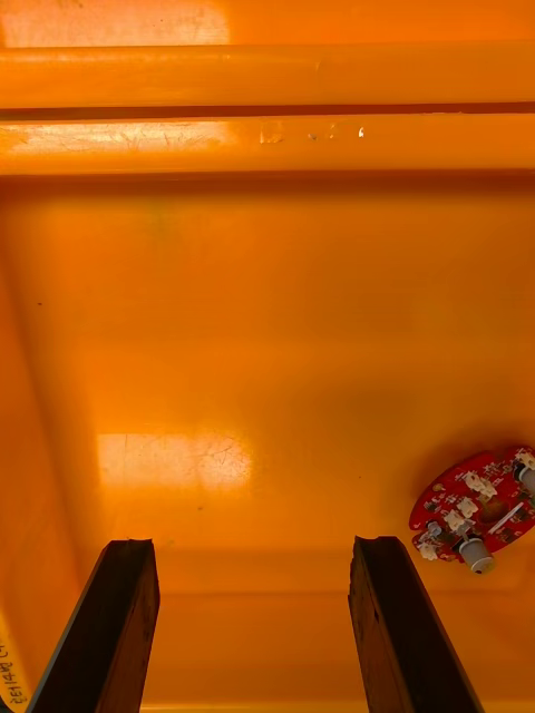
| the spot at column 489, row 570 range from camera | 263 mm. |
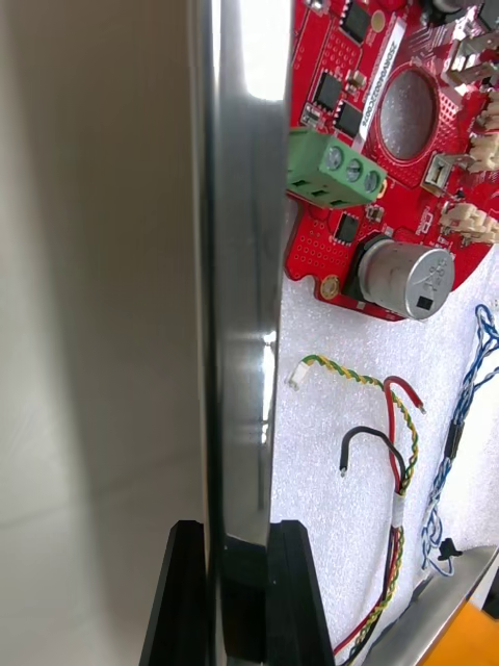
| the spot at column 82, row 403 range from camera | 115 mm. |
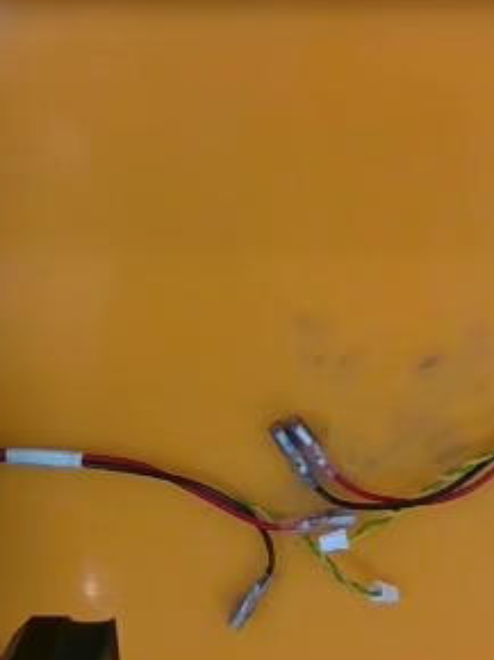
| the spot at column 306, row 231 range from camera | 248 mm. |
